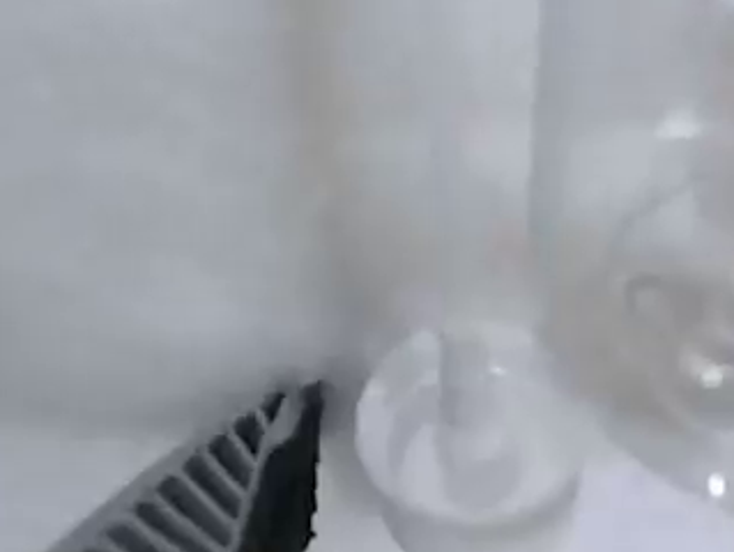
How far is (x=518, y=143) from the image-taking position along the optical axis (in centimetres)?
10.2

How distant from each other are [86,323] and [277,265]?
2.1cm

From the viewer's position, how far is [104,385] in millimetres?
117

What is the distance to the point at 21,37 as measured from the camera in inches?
3.43

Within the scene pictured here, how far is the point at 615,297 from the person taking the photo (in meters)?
0.122

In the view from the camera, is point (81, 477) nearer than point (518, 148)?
No

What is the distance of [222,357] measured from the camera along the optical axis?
11.7 cm

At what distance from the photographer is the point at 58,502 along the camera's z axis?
0.430ft

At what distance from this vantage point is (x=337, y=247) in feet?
0.354

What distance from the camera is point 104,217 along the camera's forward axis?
101 millimetres

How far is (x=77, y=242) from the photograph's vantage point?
0.103m

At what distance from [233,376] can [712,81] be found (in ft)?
0.200

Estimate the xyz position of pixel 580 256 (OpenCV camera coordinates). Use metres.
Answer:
(0.024, -0.002, 0.117)

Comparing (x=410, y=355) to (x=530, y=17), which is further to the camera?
(x=410, y=355)

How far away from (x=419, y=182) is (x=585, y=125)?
0.018m

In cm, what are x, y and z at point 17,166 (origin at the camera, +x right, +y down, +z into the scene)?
(-3.2, -1.0, 9.6)

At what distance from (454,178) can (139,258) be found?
33 mm

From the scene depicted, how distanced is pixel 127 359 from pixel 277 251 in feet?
0.073

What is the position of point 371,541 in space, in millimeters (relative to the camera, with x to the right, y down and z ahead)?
(1, 38, 149)

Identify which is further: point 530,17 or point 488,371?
point 488,371
